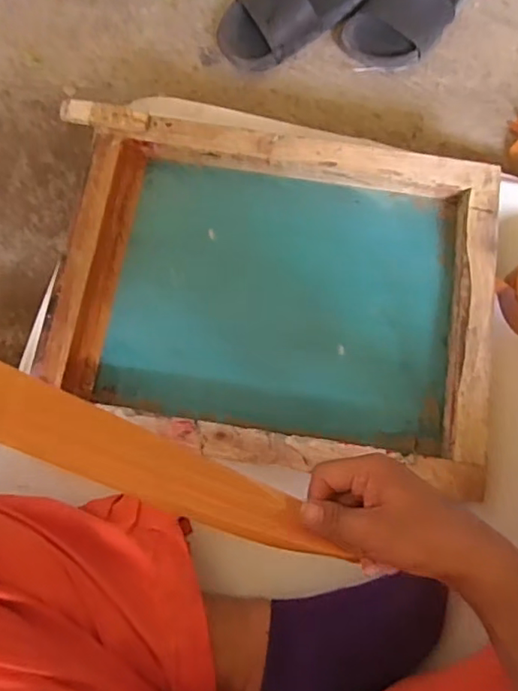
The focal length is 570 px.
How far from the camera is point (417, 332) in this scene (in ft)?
2.091

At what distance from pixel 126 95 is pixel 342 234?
0.373 m

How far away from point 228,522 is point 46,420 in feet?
0.472

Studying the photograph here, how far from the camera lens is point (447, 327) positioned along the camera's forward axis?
0.642 meters

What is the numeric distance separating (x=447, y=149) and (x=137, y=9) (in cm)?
49.3

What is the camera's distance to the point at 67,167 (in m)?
0.750

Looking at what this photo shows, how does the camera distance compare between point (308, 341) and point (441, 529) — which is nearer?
point (441, 529)

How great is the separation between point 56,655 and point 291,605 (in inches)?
8.23

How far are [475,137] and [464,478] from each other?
46.9cm

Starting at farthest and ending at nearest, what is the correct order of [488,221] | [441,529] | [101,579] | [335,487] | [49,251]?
[49,251]
[488,221]
[101,579]
[335,487]
[441,529]

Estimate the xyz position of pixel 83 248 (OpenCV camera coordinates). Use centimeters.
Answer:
(-19.3, -10.8, 61.8)

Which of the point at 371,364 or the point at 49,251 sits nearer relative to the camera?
the point at 371,364

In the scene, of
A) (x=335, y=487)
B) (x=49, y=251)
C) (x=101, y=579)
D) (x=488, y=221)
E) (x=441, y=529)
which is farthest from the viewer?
(x=49, y=251)

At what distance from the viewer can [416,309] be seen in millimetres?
643

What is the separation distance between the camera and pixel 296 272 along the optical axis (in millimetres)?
663

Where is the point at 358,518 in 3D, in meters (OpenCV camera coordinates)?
(0.071, 0.122, 0.419)

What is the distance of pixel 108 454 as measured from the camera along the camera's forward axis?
37.6 centimetres

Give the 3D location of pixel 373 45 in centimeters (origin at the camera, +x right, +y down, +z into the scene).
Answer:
(16.0, -42.0, 76.3)

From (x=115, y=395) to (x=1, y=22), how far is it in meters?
0.587

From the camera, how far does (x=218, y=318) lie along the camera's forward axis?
2.140ft

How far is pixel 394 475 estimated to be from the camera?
1.398 ft

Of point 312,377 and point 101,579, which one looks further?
point 312,377

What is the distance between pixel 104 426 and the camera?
1.237ft
